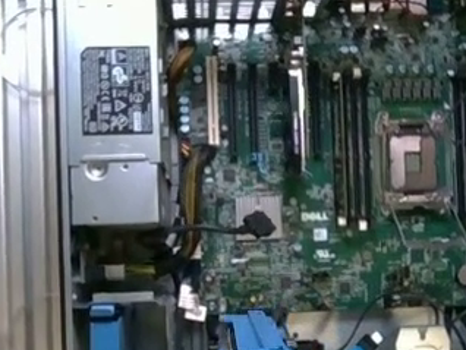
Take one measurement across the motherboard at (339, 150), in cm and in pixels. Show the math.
Physical span ≈ 29.2 cm
Edge pixels: (329, 18), (351, 310)
Span in the image = √((351 - 329)² + (310 - 18)²) = 293 px
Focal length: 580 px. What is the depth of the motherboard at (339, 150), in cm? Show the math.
Depth = focal length · physical span / span in the image = 580 · 29.2 / 293 = 57.8 cm
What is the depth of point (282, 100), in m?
0.571
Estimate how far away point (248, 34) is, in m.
0.572
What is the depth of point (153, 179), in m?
0.418
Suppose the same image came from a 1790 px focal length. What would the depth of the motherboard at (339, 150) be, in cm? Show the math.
Depth = focal length · physical span / span in the image = 1790 · 29.2 / 293 = 178.4 cm
